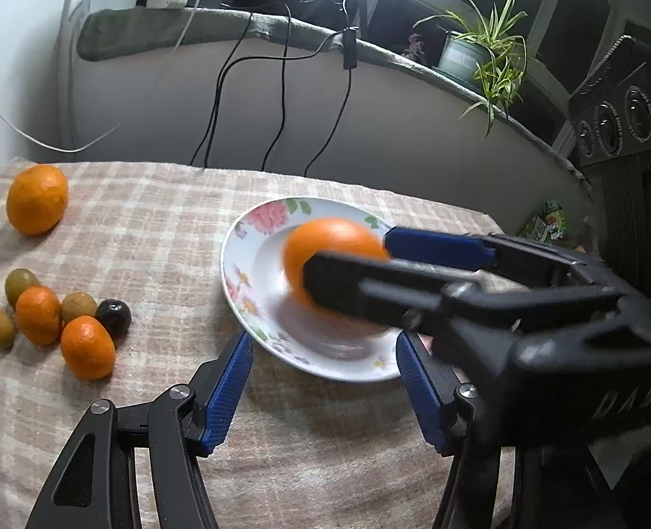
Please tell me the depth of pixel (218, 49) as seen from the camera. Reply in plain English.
312mm, roughly.
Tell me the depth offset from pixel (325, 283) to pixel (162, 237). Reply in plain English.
134mm more distance.
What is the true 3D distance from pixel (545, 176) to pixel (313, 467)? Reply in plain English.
~852mm
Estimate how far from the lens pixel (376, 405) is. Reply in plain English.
173mm from the camera.
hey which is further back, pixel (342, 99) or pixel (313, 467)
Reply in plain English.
That's pixel (342, 99).
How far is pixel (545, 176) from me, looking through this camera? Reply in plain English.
I'd say 601mm.
